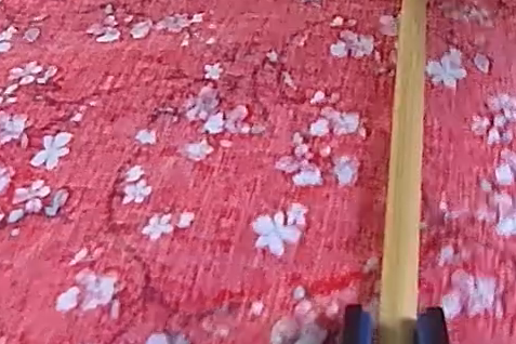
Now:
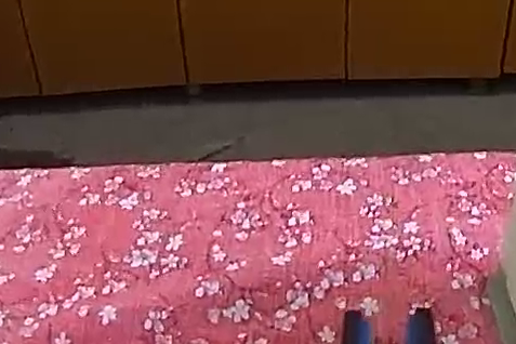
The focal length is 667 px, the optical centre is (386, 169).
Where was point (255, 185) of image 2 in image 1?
out of view
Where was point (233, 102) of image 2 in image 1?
out of view
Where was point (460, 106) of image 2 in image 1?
out of view
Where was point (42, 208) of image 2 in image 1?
out of view
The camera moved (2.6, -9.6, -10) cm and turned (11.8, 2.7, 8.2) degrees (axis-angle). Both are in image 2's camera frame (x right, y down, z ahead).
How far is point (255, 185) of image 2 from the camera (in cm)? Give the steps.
Same point in image 1: out of view, so can't triangulate
Depth ≈ 39.7 cm
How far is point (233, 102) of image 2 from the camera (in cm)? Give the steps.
Same point in image 1: out of view, so can't triangulate
Depth ≈ 160.0 cm
